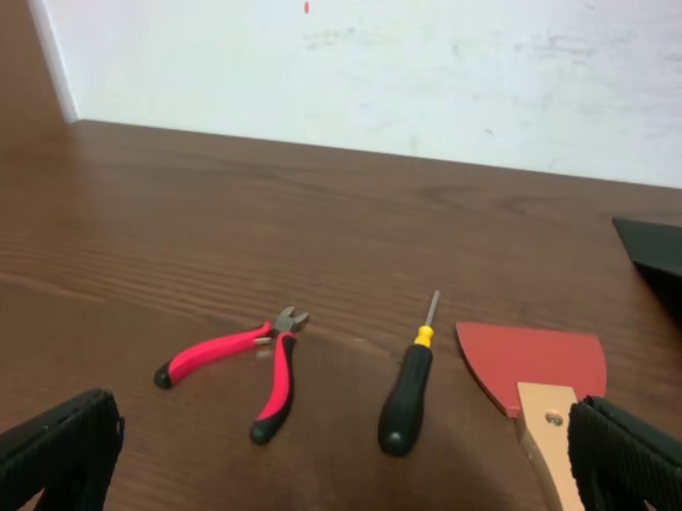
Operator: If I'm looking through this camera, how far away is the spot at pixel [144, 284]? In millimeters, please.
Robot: 378
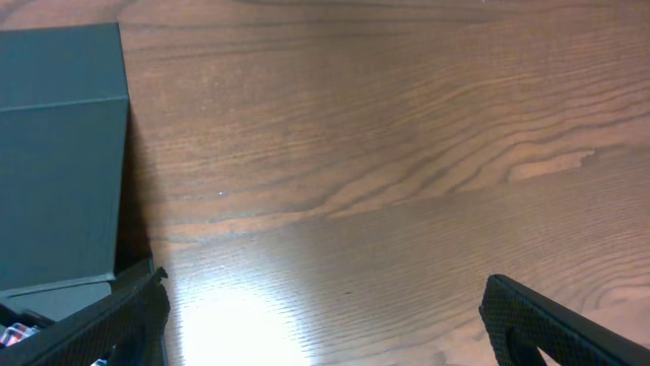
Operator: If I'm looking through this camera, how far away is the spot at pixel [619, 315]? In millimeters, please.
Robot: 422
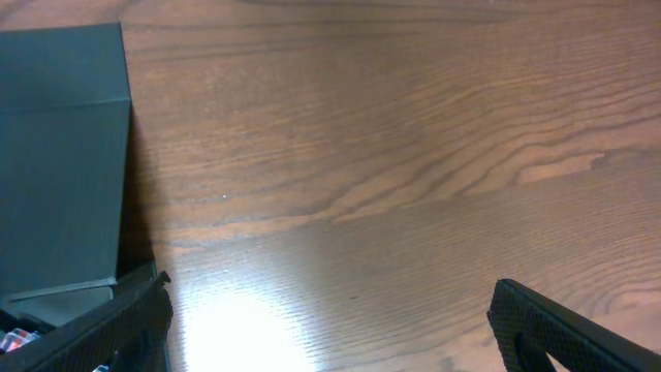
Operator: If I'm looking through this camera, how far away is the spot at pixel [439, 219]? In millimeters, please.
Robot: 385
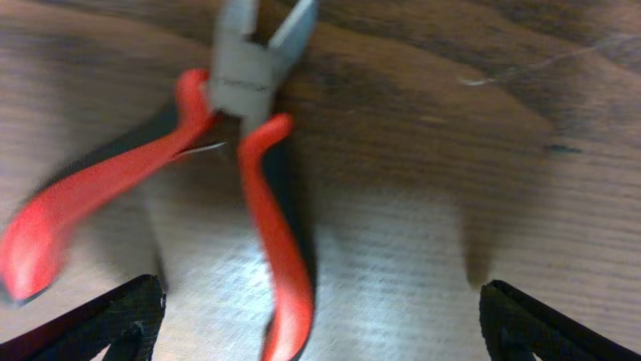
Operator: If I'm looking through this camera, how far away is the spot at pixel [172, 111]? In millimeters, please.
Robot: 83
